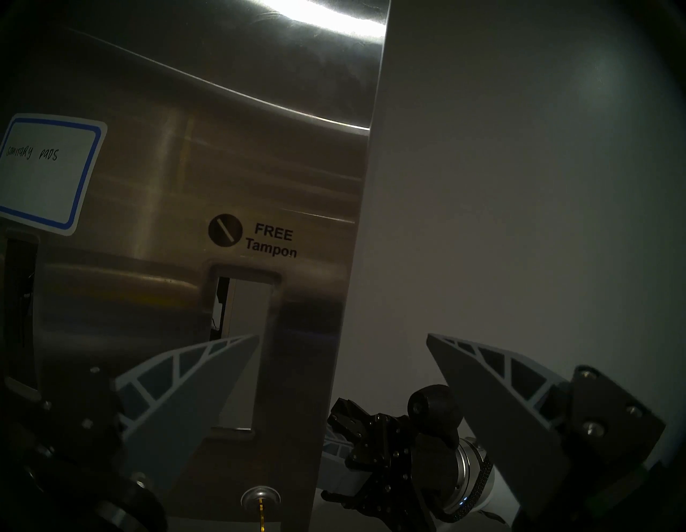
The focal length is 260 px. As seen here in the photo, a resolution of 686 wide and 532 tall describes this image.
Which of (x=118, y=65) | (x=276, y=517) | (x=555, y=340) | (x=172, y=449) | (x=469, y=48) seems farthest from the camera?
(x=469, y=48)

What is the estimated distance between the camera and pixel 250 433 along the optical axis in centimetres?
13.0

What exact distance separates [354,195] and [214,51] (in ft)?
0.37

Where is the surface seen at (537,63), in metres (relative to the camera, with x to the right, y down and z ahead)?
(0.432, -0.452, 0.451)

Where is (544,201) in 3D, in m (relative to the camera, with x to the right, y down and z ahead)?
(0.367, -0.118, 0.427)

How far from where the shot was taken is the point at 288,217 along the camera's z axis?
136 millimetres

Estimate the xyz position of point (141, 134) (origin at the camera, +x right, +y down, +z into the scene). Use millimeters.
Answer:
(-99, -66, 110)

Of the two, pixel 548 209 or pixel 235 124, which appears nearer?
pixel 235 124

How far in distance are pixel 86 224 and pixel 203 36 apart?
0.12 meters

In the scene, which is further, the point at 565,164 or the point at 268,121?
the point at 565,164

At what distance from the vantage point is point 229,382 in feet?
0.29

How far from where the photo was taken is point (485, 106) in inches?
17.99

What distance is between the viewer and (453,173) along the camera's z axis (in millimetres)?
458

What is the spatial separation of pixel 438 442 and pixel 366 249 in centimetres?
34.5

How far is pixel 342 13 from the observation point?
0.14 meters

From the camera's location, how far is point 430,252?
1.502 feet

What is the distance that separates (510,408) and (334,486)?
154 mm

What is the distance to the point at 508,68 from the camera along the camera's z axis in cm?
46.1

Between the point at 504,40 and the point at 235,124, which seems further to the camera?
the point at 504,40

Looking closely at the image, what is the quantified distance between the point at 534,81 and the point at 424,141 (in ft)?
0.96

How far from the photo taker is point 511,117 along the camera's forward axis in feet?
1.47

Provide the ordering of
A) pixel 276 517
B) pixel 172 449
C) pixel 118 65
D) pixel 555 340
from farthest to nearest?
pixel 555 340 > pixel 276 517 > pixel 118 65 > pixel 172 449

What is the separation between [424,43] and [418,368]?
676 mm
